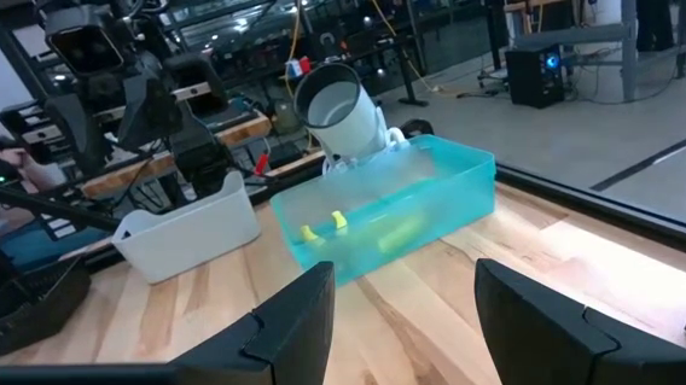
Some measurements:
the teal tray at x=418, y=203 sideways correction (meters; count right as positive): 0.04
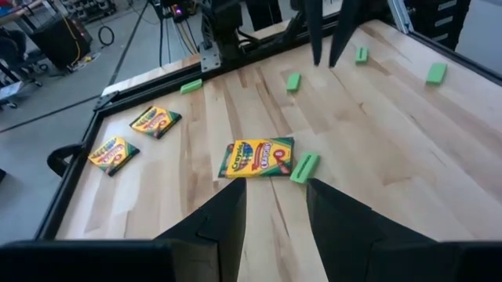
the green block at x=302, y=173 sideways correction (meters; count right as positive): 0.06
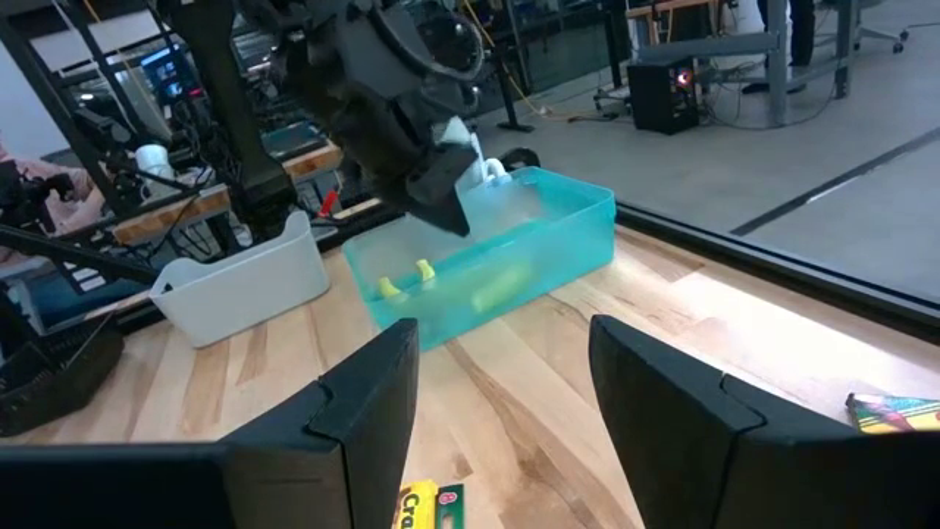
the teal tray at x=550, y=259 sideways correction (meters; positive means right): 0.06
